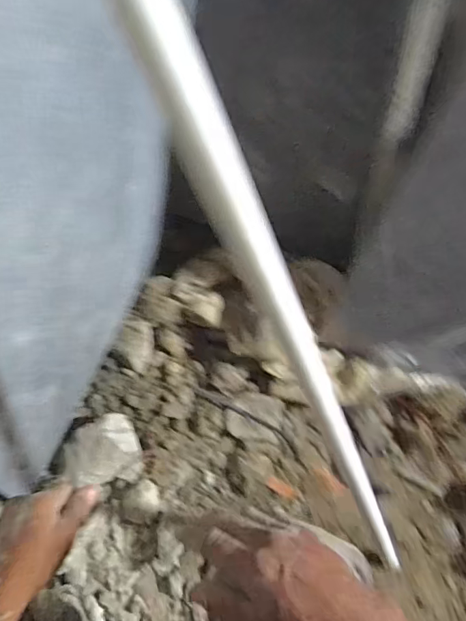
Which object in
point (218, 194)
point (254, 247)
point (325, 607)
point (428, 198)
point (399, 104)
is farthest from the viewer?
point (428, 198)

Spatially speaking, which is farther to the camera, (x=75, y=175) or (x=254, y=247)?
(x=75, y=175)

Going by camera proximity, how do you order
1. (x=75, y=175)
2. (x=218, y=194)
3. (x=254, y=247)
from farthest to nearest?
(x=75, y=175) → (x=254, y=247) → (x=218, y=194)

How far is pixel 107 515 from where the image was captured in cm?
70.8

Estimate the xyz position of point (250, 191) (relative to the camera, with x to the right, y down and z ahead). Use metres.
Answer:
(0.008, -0.063, 0.255)

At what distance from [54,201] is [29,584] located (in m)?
0.335

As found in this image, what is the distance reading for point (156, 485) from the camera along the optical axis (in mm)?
761

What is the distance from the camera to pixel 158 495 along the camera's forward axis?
2.457 feet

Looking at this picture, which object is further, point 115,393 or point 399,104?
point 115,393

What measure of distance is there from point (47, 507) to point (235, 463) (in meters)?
0.432

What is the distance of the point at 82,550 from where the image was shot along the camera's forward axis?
679 millimetres

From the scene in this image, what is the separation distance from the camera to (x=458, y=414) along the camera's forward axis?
2.917ft

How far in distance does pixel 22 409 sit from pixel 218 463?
0.371m

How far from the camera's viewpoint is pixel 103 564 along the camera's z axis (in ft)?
2.250

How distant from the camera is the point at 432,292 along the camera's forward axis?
0.826m

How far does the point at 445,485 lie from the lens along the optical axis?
0.853 metres

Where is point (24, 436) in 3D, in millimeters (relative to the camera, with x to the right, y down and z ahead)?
(-265, 158, 582)

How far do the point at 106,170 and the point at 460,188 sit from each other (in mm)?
503

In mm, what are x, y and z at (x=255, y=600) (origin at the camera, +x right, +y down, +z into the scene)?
(13, 205, 350)

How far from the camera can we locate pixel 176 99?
0.667 ft

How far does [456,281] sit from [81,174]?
59.4 centimetres

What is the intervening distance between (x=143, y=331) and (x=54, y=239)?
1.304 feet
